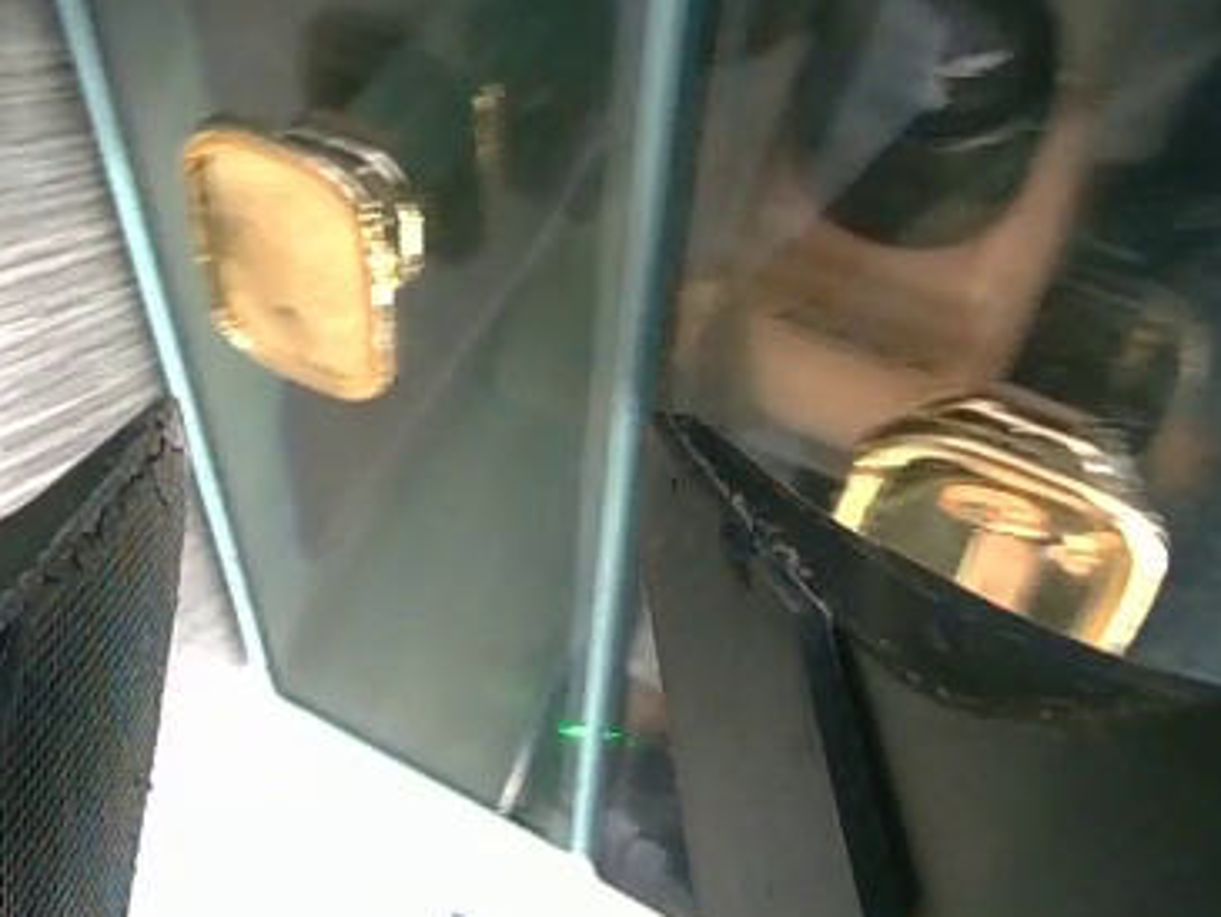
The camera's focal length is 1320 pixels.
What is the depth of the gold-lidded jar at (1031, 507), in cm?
11.1
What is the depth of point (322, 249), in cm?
14.5
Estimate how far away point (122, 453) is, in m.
0.130
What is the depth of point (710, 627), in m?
0.112
